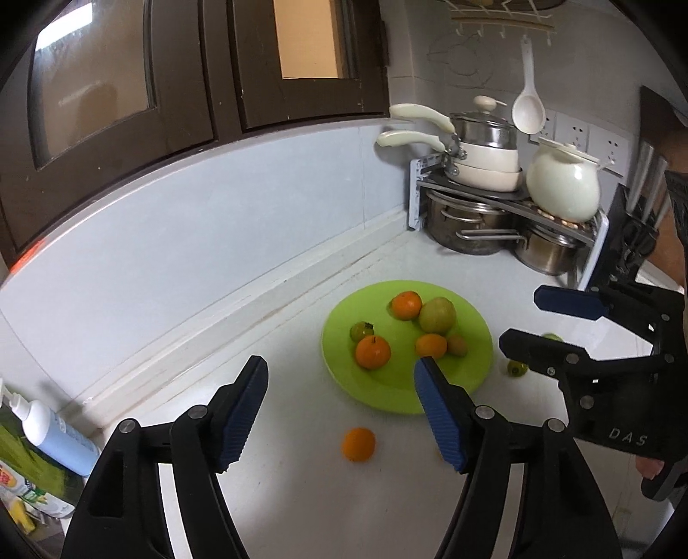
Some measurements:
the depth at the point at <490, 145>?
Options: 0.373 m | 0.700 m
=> 0.373 m
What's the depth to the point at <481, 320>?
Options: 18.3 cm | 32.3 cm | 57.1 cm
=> 32.3 cm
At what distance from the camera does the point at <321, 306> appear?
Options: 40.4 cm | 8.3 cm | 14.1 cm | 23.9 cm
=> 40.4 cm
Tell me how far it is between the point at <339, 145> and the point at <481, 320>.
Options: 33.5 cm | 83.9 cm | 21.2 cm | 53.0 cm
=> 33.5 cm
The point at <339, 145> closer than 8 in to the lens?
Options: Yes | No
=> No
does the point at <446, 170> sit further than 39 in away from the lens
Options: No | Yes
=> No
